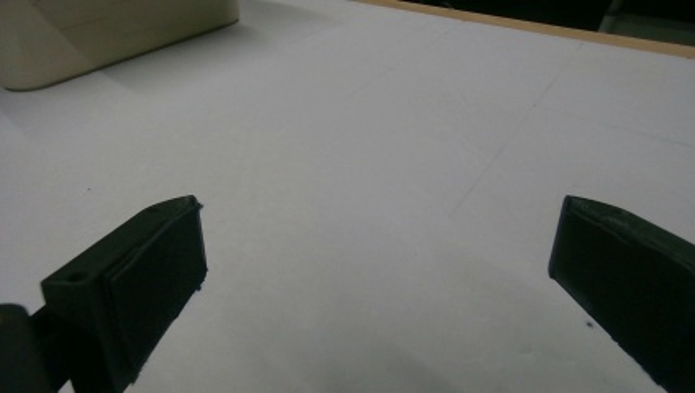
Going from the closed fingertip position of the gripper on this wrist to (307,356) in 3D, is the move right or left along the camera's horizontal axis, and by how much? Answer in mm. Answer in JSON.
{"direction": "left", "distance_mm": 24}

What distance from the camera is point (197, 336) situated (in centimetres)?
14.0

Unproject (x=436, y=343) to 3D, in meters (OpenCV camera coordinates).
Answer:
(0.034, 0.056, 0.135)

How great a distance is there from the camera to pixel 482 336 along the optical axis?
13.6cm

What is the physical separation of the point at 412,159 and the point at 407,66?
0.438 ft

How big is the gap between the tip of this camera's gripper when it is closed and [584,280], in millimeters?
57

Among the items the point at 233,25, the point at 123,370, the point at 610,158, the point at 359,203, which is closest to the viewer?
the point at 123,370

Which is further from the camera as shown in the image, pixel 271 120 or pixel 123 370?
pixel 271 120

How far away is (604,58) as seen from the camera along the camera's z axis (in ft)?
1.02

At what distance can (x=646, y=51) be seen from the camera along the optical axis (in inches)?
12.54

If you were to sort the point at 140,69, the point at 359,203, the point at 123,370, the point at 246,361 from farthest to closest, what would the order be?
the point at 140,69 → the point at 359,203 → the point at 246,361 → the point at 123,370

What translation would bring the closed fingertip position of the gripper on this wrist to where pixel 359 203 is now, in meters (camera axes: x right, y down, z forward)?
(-0.002, -0.002, 0.078)

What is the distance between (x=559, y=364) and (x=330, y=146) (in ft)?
0.54

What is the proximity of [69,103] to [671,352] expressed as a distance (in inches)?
14.64

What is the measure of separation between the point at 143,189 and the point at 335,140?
11.8 centimetres

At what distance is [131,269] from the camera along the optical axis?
0.06 metres

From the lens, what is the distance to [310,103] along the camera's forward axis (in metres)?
0.27

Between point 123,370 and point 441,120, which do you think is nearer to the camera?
point 123,370

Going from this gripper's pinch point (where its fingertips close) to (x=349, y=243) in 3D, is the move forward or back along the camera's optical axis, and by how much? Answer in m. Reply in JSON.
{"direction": "forward", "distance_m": 0.059}

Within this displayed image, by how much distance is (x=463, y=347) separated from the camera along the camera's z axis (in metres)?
0.13

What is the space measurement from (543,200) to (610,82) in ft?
0.55

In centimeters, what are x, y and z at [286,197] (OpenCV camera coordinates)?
(-3.3, 0.1, 19.6)

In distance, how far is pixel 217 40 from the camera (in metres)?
0.37

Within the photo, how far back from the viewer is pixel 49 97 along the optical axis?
0.29m

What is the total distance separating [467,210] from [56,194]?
23.2 cm

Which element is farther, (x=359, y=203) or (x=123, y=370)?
(x=359, y=203)

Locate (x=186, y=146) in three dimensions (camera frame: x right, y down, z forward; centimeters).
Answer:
(-10.6, -3.3, 23.5)
